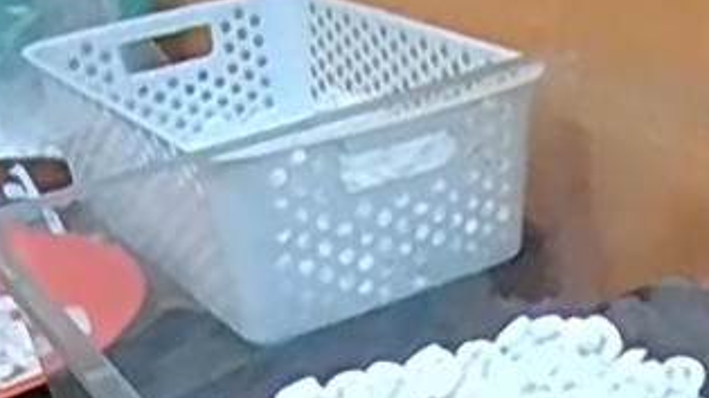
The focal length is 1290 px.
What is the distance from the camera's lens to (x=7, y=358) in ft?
2.120

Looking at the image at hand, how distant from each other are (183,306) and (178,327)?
0.113 ft

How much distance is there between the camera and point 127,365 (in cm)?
61.8

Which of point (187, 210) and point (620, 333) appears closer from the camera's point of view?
point (620, 333)

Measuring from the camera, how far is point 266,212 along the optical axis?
63.0cm

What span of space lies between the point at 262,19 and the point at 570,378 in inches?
17.42

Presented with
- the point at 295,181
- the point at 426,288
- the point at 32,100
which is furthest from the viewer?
the point at 32,100

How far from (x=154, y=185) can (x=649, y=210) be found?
29.9 cm

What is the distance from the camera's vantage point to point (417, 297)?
698mm

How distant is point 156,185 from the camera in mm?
713

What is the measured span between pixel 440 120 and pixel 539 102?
5.4cm

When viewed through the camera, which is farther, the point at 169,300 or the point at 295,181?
the point at 169,300

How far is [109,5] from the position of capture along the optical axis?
2.984 feet

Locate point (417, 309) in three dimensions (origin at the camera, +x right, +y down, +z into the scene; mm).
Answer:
(34, 60, 702)

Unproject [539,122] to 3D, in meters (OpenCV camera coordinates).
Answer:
(0.097, -0.040, 0.676)

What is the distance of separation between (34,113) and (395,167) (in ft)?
1.139

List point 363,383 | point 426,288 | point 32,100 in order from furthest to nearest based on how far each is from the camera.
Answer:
point 32,100 → point 426,288 → point 363,383

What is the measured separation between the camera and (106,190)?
785 millimetres

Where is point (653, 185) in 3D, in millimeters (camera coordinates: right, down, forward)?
(182, -8, 784)

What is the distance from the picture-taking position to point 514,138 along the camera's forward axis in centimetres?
69.5

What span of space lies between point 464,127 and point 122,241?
223mm

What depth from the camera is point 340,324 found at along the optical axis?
2.209 feet
